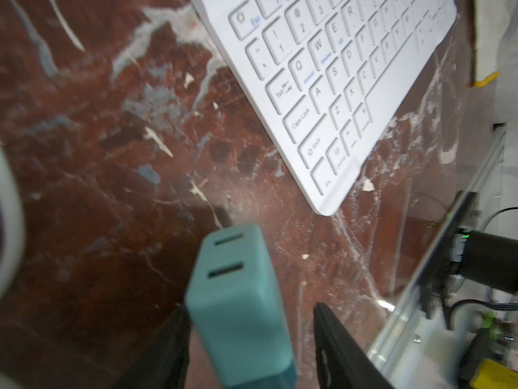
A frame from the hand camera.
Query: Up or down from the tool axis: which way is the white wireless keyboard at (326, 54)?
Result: You'd move up.
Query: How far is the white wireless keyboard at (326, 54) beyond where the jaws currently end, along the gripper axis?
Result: 7.7 centimeters along the approach axis.
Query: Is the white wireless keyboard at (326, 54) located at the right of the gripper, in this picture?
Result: Yep.
